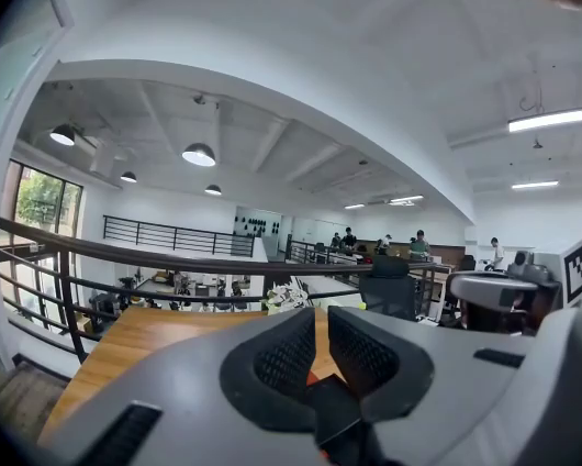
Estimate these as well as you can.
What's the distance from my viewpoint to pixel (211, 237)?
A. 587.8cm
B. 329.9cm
A. 587.8cm
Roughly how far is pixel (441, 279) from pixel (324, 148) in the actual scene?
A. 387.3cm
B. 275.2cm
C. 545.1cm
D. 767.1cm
A. 387.3cm
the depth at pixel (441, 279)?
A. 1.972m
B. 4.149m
A. 1.972m
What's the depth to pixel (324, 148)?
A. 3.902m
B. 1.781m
A. 3.902m
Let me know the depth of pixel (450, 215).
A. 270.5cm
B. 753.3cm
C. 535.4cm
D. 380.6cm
D. 380.6cm
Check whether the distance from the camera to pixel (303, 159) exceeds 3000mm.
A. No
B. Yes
B. Yes
